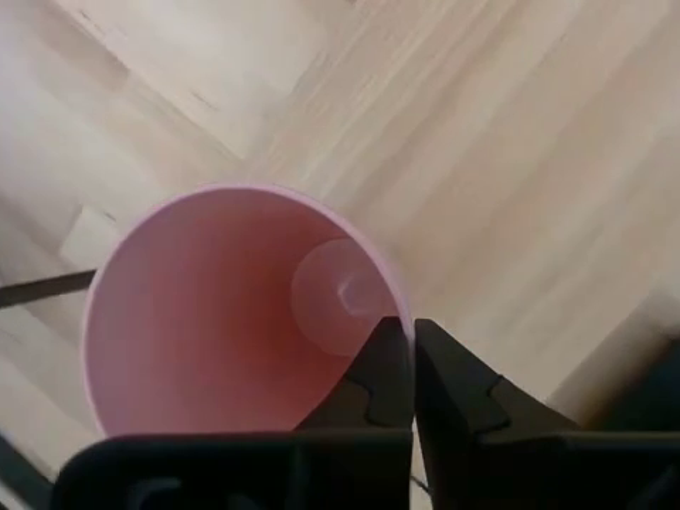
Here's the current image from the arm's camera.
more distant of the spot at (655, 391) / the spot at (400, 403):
the spot at (655, 391)
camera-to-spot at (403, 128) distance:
220 millimeters
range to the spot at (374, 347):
87 millimeters
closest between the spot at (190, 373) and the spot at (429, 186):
the spot at (190, 373)
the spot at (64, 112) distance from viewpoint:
317 millimeters
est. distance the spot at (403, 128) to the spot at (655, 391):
191 millimeters
